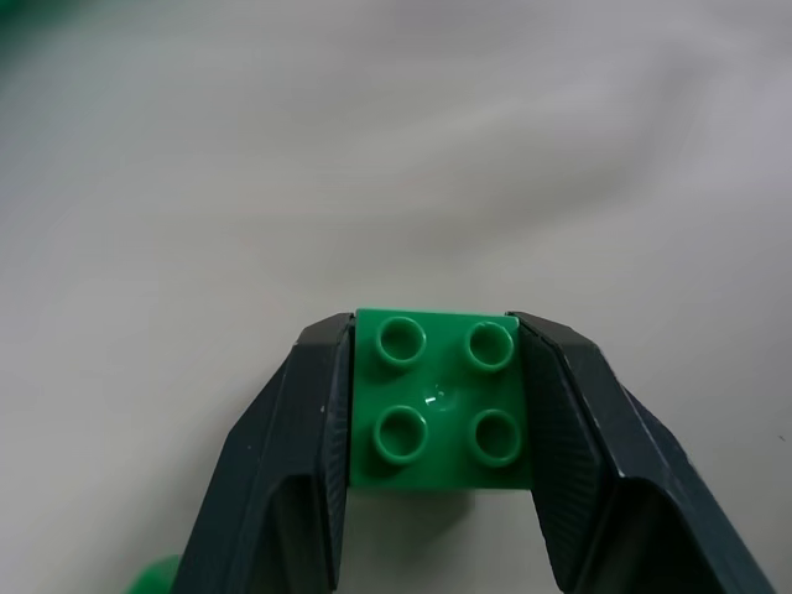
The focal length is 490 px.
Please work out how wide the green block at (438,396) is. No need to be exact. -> 30 mm
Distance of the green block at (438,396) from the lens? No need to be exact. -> 87 mm
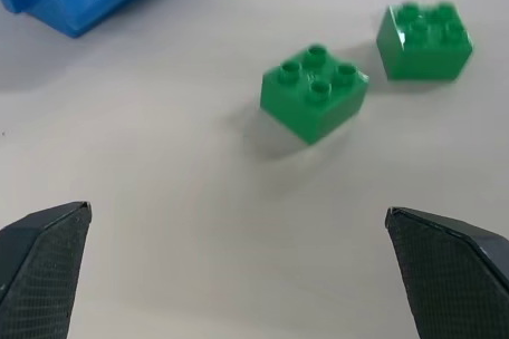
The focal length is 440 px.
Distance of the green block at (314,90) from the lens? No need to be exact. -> 181 mm
